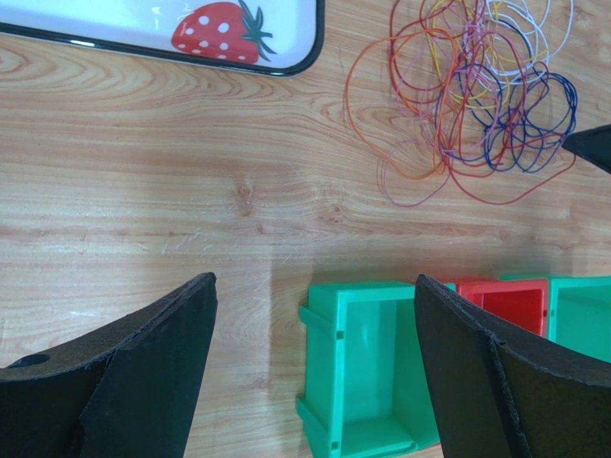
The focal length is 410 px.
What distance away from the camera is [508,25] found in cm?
47.5

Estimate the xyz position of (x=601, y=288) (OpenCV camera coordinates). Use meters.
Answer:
(0.342, 0.069, 0.462)

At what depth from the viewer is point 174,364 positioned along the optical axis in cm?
10.4

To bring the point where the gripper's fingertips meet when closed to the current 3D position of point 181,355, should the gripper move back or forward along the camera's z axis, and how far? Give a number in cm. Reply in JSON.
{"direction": "back", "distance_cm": 3.9}

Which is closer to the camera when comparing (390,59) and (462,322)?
(462,322)

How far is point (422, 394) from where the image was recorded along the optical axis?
1.282ft

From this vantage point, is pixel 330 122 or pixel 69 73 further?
pixel 330 122

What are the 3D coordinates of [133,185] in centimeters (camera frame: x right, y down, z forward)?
(-13.7, -3.5, 33.3)

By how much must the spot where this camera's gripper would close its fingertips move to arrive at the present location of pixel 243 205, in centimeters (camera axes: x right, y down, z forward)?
(-5.8, -4.1, 21.8)

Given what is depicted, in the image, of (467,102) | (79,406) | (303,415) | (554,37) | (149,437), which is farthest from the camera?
(554,37)

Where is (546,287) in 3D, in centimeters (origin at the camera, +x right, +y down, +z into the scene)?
(24.2, 5.9, 40.5)

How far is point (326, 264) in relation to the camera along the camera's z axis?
401mm

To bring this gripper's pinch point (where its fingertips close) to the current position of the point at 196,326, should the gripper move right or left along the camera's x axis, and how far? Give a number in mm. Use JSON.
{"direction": "left", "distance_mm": 36}

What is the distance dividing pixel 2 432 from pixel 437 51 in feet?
1.572

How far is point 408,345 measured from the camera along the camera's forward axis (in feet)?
1.352

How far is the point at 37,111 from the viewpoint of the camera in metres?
0.307

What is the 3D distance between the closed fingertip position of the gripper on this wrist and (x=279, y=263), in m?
0.235

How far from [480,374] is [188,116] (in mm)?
318

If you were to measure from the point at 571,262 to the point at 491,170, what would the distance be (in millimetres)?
189

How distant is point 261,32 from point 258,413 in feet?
1.127

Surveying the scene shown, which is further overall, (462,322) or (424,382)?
(424,382)

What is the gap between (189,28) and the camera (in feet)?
1.117

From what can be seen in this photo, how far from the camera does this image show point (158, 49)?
1.058 feet

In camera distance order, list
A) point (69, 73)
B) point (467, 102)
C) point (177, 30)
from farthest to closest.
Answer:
point (467, 102), point (177, 30), point (69, 73)

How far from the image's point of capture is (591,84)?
0.538m

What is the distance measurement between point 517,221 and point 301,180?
28.7 centimetres

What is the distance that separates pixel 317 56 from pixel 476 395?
34.0 cm
